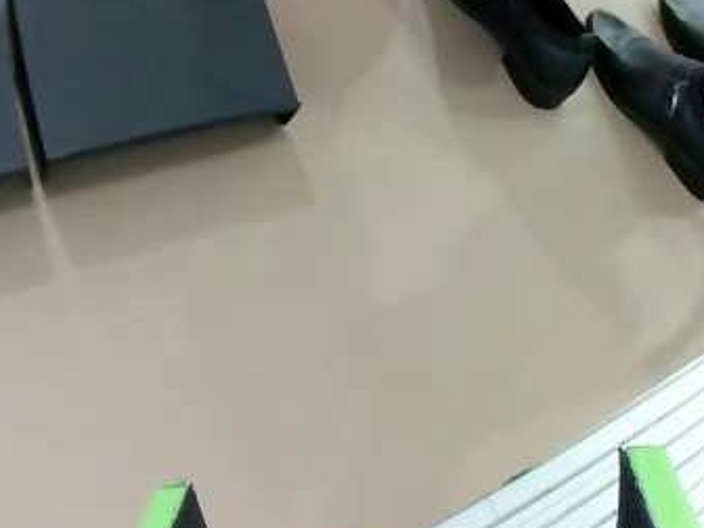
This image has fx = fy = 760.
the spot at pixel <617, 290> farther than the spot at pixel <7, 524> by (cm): 23.8
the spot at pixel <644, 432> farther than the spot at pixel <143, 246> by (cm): 21.4
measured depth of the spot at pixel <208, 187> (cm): 64.3
